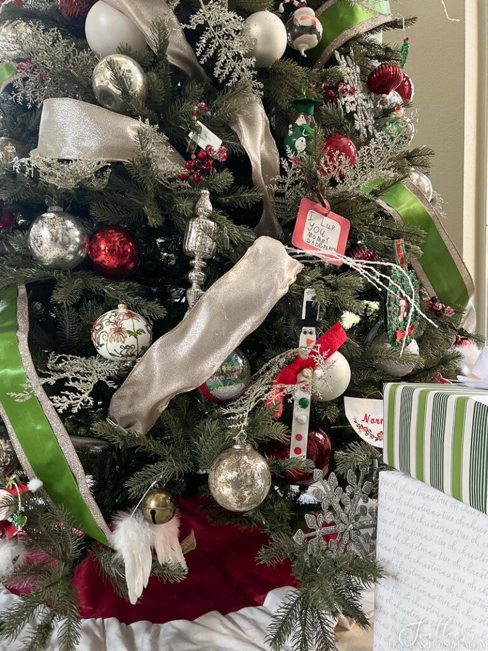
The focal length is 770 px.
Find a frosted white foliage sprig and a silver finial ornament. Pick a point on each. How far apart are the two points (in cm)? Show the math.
Frosted white foliage sprig: at (65, 171), depth ~ 87.9 cm
Silver finial ornament: at (199, 246), depth ~ 93.8 cm
Gap in the image plane ~ 16.9 cm
Depth gap = 93.8 - 87.9 = 5.9 cm
Straight-line distance = sqrt(gap in the image plane**2 + depth gap**2) = sqrt(16.9**2 + 5.9**2) = 17.9 cm
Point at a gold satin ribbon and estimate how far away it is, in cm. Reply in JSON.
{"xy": [206, 334], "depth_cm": 89.2}
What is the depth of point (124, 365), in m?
0.953
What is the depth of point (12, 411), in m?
0.919
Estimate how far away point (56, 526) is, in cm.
88.5
